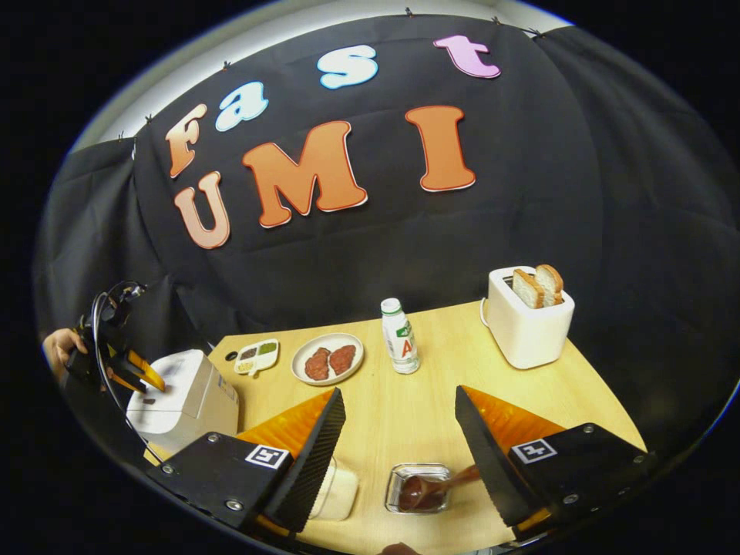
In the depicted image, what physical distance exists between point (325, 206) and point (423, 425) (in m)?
0.688

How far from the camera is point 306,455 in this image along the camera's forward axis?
0.073 metres

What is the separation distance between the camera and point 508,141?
55.1 centimetres

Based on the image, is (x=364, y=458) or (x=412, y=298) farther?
(x=412, y=298)

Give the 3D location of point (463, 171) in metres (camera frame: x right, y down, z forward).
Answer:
(0.262, -0.351, 0.623)

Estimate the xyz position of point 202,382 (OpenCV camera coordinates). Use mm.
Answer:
(-359, 242, 387)

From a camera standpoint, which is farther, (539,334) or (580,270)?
(580,270)

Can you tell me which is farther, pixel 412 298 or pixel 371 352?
pixel 412 298

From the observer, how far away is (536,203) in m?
0.613

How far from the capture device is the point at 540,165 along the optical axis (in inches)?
21.93

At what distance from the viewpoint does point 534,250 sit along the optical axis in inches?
26.72

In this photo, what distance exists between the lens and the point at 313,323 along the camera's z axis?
3.060ft

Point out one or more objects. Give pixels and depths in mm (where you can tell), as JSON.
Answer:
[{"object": "wooden spoon", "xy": [417, 493]}, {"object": "wooden table", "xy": [423, 401], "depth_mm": 419}, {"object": "cooker", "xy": [188, 397]}, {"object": "pale cup", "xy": [339, 489]}, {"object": "small bottle", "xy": [401, 347], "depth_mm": 475}, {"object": "wire chopstick holder", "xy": [431, 467]}]

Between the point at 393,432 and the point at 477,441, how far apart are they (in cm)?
35.9

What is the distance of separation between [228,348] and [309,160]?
0.820 metres

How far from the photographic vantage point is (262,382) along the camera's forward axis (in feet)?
1.952

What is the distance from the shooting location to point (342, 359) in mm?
608

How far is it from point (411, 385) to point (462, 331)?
0.225 meters
